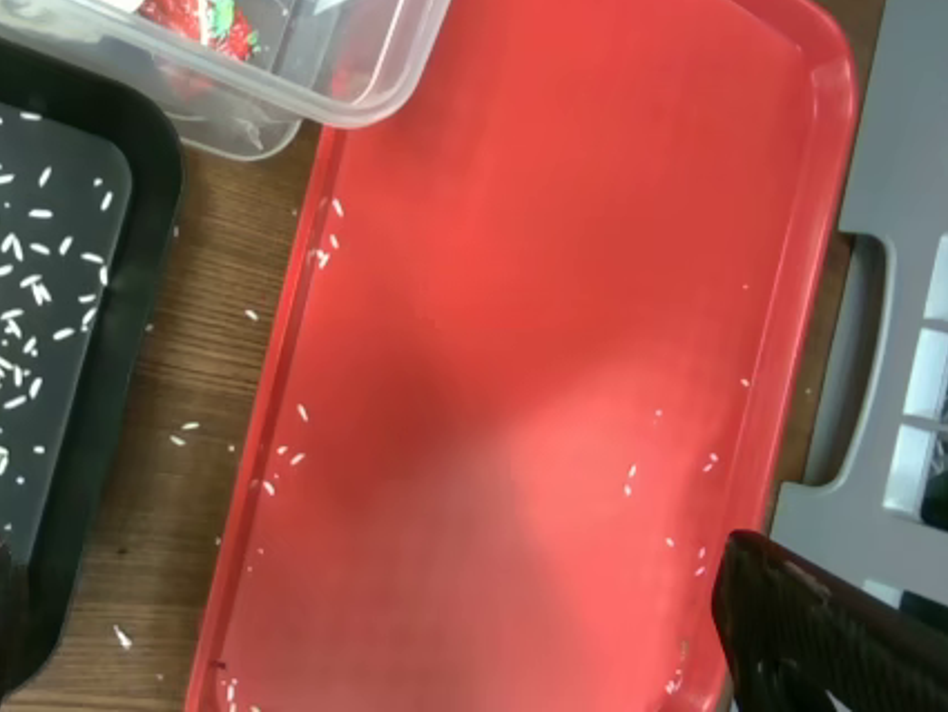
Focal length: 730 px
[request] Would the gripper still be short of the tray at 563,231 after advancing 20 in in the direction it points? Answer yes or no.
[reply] no
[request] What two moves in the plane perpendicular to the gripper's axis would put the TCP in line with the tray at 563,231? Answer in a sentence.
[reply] The sideways and vertical offset from the gripper's axis to the tray at 563,231 is 0.089 m to the right and 0.040 m down.
